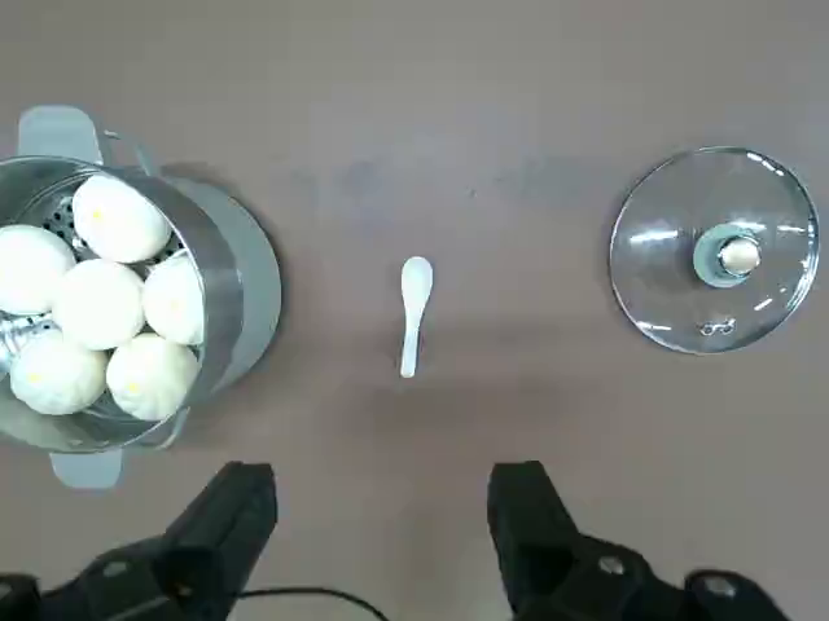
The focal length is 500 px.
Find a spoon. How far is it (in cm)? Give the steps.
Pixel: (415, 303)
Opposite edges: (415, 373), (417, 257)
Size in pixels = √((417 − 415)² + (373 − 257)²) = 116 px
Actual size ≈ 14.0 cm
Distance = focal length × actual size ÷ size in pixels = 500 × 14.0 ÷ 116 = 60.3 cm
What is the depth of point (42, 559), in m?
0.659
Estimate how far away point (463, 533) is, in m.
0.640
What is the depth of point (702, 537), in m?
0.634
